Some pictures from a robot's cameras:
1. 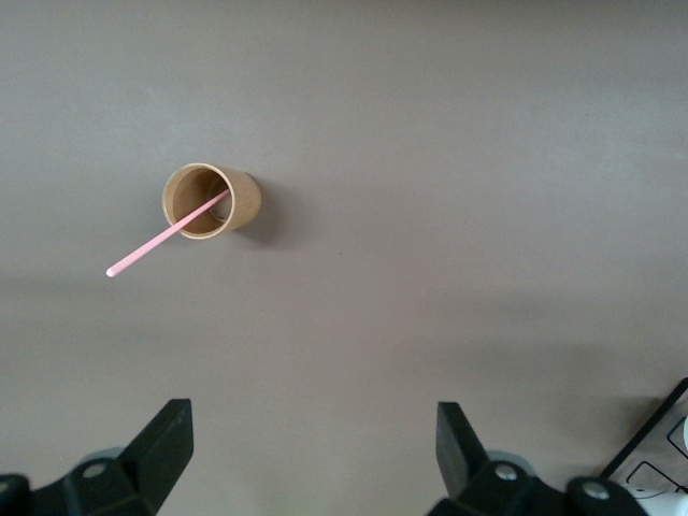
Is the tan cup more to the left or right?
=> left
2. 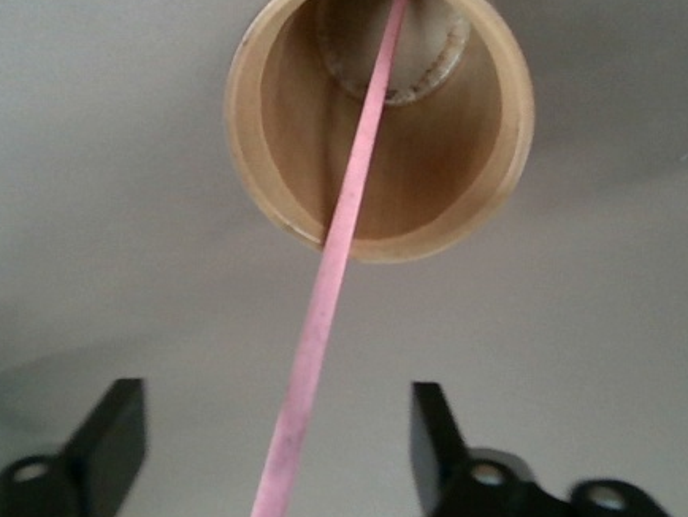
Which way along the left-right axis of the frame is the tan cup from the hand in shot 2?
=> right
